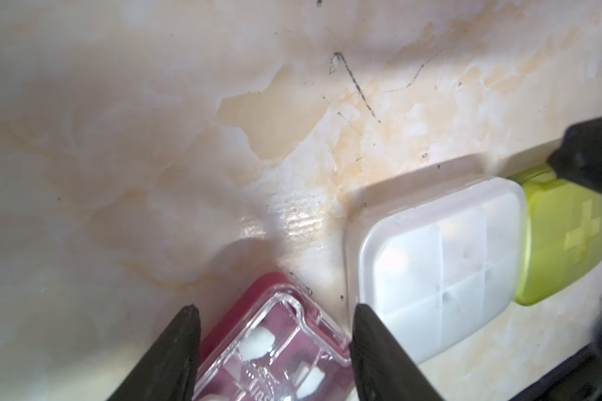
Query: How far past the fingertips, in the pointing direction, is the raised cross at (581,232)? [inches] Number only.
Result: 3
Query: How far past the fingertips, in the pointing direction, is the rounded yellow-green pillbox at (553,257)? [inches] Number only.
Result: 2
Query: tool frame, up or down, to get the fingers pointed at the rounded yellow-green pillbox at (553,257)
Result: down
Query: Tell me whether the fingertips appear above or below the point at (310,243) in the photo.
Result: below
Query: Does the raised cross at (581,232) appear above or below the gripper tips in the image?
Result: above
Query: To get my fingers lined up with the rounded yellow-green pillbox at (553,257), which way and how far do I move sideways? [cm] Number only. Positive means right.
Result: 16
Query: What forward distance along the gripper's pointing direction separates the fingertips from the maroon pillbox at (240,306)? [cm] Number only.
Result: 1
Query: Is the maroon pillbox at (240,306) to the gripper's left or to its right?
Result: left
